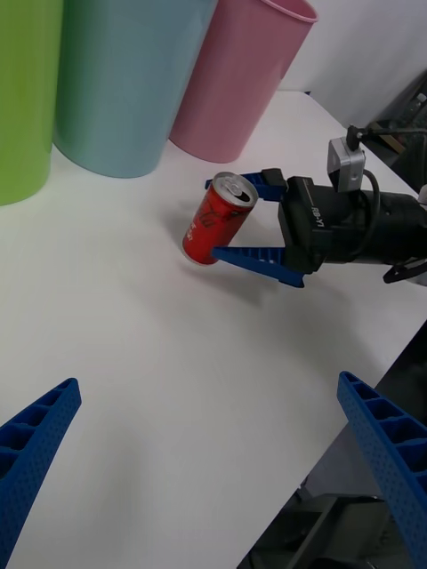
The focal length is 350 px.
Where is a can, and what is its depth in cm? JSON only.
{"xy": [227, 202], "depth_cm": 35.2}
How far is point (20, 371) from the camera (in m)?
0.284
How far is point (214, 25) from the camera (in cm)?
42.5
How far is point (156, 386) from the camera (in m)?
0.318
